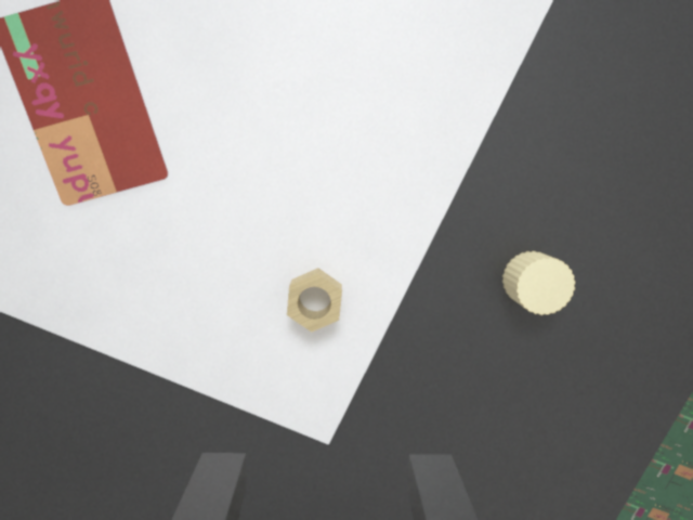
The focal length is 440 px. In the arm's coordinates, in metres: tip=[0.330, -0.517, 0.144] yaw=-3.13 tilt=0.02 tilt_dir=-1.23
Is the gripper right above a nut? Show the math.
Nut: pixel (308, 314)
Going straight down, the gripper lands at: (332, 315)
Offset right in the image ≈ -0.012 m
Offset up in the image ≈ -0.002 m
Image right, in the arm's axes = (cos(yaw), sin(yaw)) = (cos(-3.13), sin(-3.13)) = (-1.000, -0.012)
Image up, in the arm's axes = (-sin(yaw), cos(yaw)) = (0.012, -1.000)
Move = offset right · image right + offset up · image up = -0.012 · (-1.000, -0.012) + (-0.002) · (0.012, -1.000) = (0.012, 0.002) m
Target = tip + move = (0.330, -0.517) + (0.012, 0.002) = (0.342, -0.515) m
Length of the move = √(0.012² + 0.002²) = 0.012 m
Lined up (within 0.02 m)? 0.012 < 0.02, so yes
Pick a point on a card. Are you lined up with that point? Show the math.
Card: pixel (81, 99)
Going straight down, the gripper lands at: (332, 315)
Offset right in the image ≈ -0.118 m
Offset up in the image ≈ 0.098 m
Image right, in the arm's axes = (cos(yaw), sin(yaw)) = (cos(-3.13), sin(-3.13)) = (-1.000, -0.012)
Image up, in the arm's axes = (-sin(yaw), cos(yaw)) = (0.012, -1.000)
Move = offset right · image right + offset up · image up = -0.118 · (-1.000, -0.012) + 0.098 · (0.012, -1.000) = (0.119, -0.097) m
Target = tip + move = (0.330, -0.517) + (0.119, -0.097) = (0.449, -0.614) m
Length of the move = √(0.119² + (-0.097)²) = 0.154 m
Lined up (within 0.02 m)? 0.154 ≥ 0.02, so no
